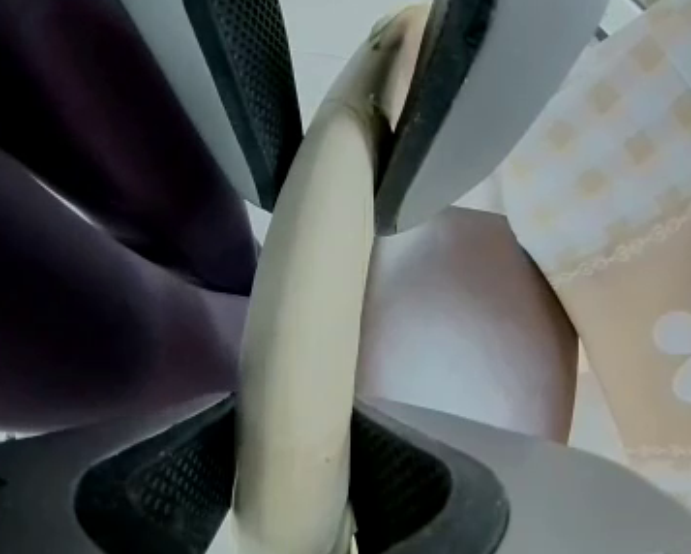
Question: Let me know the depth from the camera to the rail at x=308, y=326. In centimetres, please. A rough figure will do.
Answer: Approx. 7 centimetres

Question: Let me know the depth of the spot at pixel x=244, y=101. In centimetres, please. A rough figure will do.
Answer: Approx. 7 centimetres

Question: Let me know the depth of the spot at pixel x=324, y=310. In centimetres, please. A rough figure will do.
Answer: Approx. 8 centimetres

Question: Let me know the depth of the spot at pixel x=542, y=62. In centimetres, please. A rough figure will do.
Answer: Approx. 5 centimetres

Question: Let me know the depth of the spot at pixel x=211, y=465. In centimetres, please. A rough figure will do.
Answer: Approx. 7 centimetres

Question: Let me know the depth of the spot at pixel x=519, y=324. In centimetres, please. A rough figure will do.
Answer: Approx. 39 centimetres

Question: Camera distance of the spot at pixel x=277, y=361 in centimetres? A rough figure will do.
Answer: Approx. 7 centimetres

